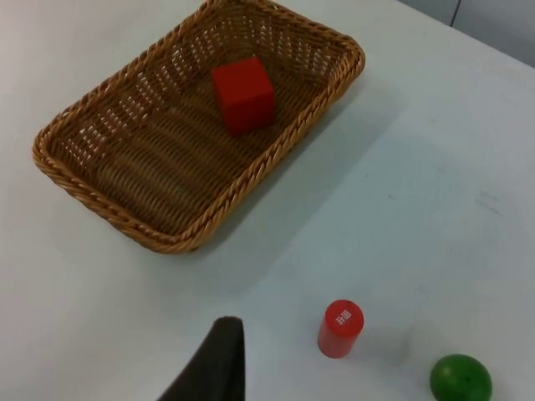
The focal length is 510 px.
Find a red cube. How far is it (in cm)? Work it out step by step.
Location: (242, 85)
Endpoints: (234, 63), (256, 128)
Size in the image = sqrt((256 - 234)^2 + (128 - 63)^2) = 69 px
Actual size: about 6.5 cm
Distance = focal length * actual size / size in the image = 510 * 6.5 / 69 = 48.0 cm
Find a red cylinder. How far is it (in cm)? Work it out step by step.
Location: (343, 325)
Endpoints: (323, 320), (356, 338)
Size in the image = sqrt((356 - 323)^2 + (338 - 320)^2) = 38 px
Actual size: about 2.6 cm
Distance = focal length * actual size / size in the image = 510 * 2.6 / 38 = 34.9 cm
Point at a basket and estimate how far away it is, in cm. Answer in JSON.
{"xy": [144, 150], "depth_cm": 50.9}
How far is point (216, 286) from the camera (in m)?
0.449
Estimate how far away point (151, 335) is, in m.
0.429
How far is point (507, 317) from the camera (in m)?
0.433
